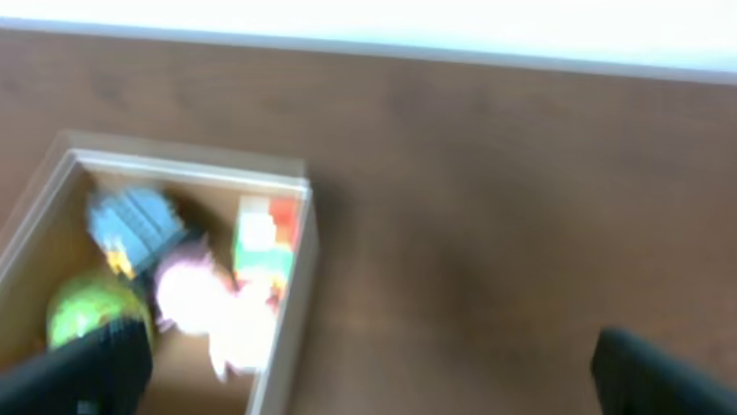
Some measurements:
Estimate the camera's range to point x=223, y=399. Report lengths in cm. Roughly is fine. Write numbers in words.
thirty-six centimetres
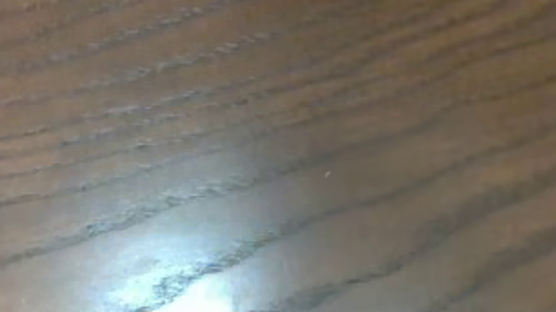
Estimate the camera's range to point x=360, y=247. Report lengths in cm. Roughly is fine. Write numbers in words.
nineteen centimetres
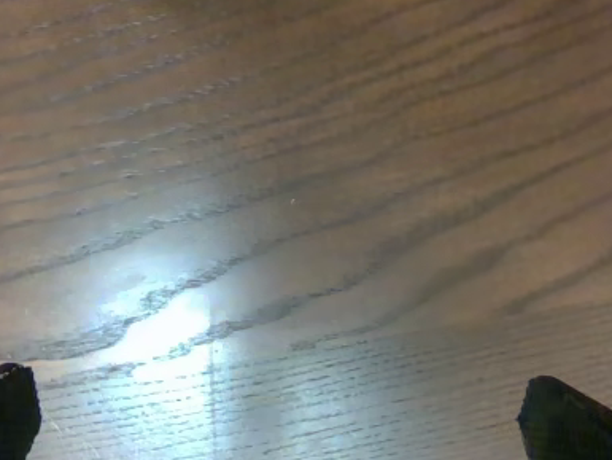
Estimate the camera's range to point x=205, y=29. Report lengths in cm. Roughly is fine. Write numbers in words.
sixteen centimetres
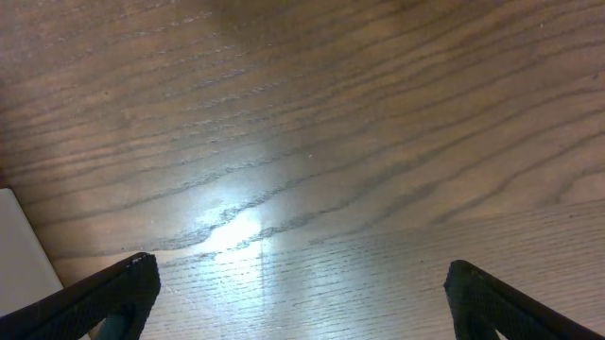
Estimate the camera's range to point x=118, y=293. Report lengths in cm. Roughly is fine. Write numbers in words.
eight centimetres
